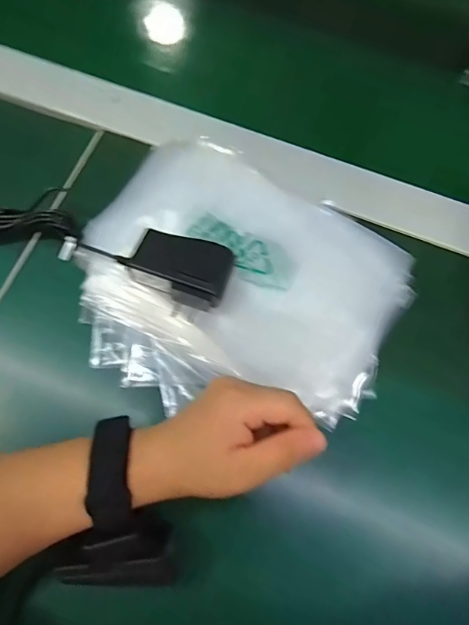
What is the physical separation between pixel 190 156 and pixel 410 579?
42.4cm

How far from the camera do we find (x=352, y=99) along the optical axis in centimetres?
43.8

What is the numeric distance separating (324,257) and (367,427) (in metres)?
0.199

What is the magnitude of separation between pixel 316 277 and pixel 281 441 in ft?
0.458

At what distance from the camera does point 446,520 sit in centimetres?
40.1

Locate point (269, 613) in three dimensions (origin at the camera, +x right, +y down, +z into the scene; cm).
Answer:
(3.3, 28.2, 42.3)

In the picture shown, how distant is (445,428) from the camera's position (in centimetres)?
42.4

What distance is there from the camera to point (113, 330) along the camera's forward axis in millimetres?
356

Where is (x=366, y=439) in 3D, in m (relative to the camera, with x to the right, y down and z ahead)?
(0.133, 0.128, 0.456)

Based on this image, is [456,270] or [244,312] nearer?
[244,312]

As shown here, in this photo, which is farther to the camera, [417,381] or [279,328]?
[417,381]

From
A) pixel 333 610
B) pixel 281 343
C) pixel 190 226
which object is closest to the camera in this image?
pixel 281 343

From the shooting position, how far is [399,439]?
0.442 metres

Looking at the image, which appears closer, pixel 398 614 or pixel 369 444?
pixel 398 614

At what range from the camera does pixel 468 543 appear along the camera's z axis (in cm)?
38.5

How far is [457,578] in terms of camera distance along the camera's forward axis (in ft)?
1.243

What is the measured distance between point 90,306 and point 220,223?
0.410 feet

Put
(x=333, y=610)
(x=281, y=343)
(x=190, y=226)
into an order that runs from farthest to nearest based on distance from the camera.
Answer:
(x=333, y=610) > (x=190, y=226) > (x=281, y=343)

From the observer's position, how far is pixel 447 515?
1.320ft

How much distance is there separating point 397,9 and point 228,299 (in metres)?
0.310

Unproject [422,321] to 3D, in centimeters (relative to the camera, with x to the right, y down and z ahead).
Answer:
(18.6, 0.9, 44.8)

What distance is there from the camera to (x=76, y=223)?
37.3 cm

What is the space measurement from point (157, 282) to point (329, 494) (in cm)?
28.0
